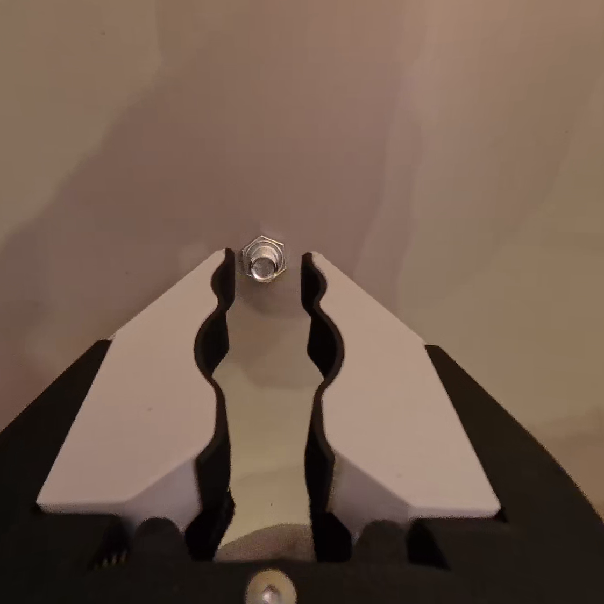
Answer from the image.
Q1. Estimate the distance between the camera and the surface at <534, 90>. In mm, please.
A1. 172

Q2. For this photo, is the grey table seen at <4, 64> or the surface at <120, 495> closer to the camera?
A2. surface at <120, 495>

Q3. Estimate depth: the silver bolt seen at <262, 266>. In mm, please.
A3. 176

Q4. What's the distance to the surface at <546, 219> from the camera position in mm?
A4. 183

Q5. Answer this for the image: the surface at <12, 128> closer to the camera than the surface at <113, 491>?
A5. Nope

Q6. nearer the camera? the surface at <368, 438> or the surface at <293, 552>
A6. surface at <368, 438>

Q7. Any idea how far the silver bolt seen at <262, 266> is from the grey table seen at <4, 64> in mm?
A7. 124

